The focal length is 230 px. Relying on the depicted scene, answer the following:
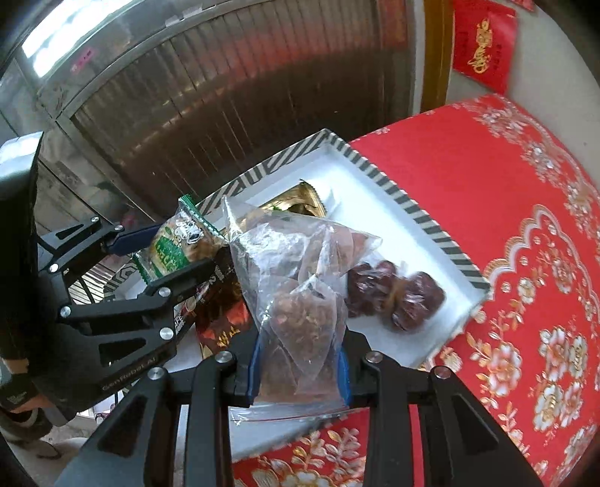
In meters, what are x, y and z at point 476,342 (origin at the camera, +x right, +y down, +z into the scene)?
(0.150, 0.075, 0.140)

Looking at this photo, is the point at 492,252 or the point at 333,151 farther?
the point at 333,151

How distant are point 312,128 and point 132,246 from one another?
1.485ft

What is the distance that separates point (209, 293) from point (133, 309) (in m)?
0.075

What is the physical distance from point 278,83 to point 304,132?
0.139 meters

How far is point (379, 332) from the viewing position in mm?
164

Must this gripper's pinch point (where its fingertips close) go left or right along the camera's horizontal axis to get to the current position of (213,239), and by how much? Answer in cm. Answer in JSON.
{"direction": "left", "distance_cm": 5.8}

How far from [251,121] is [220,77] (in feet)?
0.376

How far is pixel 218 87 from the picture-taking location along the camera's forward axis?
30.1 centimetres

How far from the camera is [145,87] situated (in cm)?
23.1

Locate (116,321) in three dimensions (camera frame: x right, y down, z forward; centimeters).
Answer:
(-9.4, 3.6, 8.8)

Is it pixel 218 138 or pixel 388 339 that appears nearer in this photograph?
pixel 388 339

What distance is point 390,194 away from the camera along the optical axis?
0.617 ft

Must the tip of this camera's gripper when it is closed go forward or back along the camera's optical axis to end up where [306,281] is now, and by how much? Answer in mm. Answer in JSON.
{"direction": "back", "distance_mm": 31}

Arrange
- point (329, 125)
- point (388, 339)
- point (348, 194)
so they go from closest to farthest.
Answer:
point (388, 339) → point (348, 194) → point (329, 125)

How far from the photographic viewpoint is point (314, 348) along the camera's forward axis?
0.094 m

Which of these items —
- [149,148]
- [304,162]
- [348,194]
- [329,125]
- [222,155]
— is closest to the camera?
[348,194]

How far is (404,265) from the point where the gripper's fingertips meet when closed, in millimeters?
106

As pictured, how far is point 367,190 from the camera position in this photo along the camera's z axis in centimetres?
21.7

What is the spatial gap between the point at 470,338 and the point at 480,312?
0.025 meters

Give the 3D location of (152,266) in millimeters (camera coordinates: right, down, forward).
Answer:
(-107, 10, 146)

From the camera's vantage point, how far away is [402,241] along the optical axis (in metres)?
0.190

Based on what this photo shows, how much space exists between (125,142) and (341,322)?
428 millimetres

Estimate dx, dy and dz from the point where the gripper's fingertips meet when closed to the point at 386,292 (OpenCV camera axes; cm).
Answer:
(5.7, -1.0, 1.4)

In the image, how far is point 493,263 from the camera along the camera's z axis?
0.531ft

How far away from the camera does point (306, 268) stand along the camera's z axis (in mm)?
101

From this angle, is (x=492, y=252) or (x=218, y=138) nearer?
(x=492, y=252)
